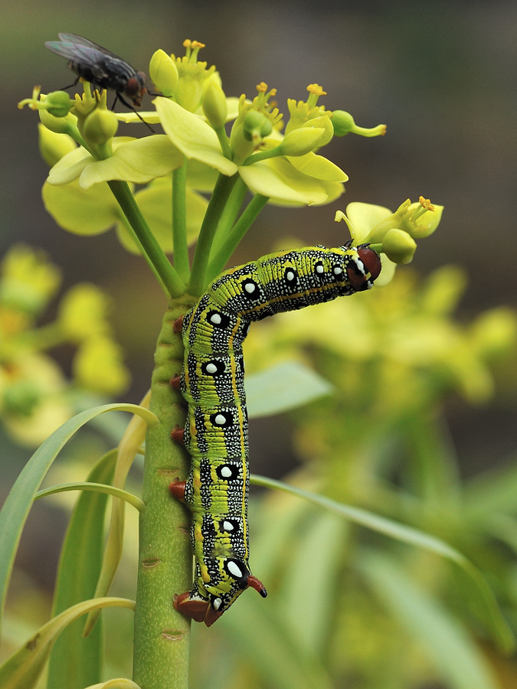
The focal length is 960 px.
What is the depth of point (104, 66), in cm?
14.5
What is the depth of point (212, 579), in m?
0.145
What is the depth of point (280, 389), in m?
0.189
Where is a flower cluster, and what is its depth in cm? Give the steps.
Position in the image: (179, 145)
Edges: (47, 160), (384, 129)
Span in the image = sqrt((384 - 47)^2 + (160 - 129)^2) = 338 px
True span ≈ 4.8 cm
Depth = focal length * true span / span in the image = 960 * 4.8 / 338 = 13.6 cm
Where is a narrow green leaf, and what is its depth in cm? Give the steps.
Position in the image: (117, 507)
Edges: (87, 634), (149, 390)
Span in the image = sqrt((149 - 87)^2 + (634 - 390)^2) = 252 px
True span ≈ 3.9 cm
Depth = focal length * true span / span in the image = 960 * 3.9 / 252 = 14.9 cm
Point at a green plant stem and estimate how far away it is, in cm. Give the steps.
Position in the image: (209, 233)
Edges: (192, 294), (224, 174)
Span in the image = sqrt((224 - 192)^2 + (294 - 174)^2) = 124 px
True span ≈ 1.8 cm
Depth = focal length * true span / span in the image = 960 * 1.8 / 124 = 13.9 cm
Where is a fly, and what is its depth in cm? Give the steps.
Position in the image: (101, 69)
Edges: (47, 40), (154, 132)
Span in the image = sqrt((154 - 47)^2 + (132 - 40)^2) = 141 px
True span ≈ 2.1 cm
Depth = focal length * true span / span in the image = 960 * 2.1 / 141 = 14.3 cm
